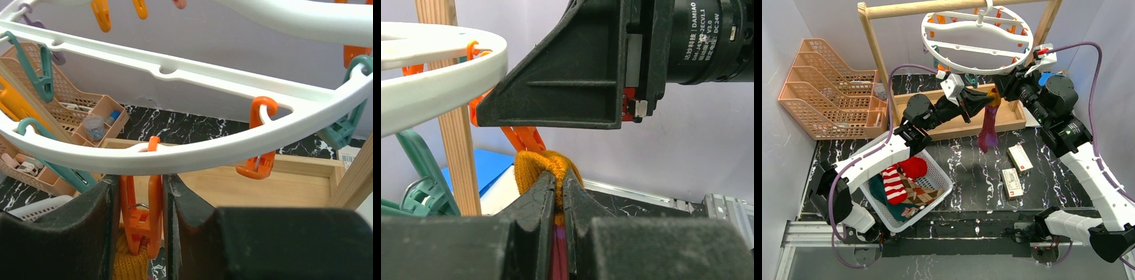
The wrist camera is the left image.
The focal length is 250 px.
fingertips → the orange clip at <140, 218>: 2.6 cm
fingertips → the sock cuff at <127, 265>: 5.4 cm
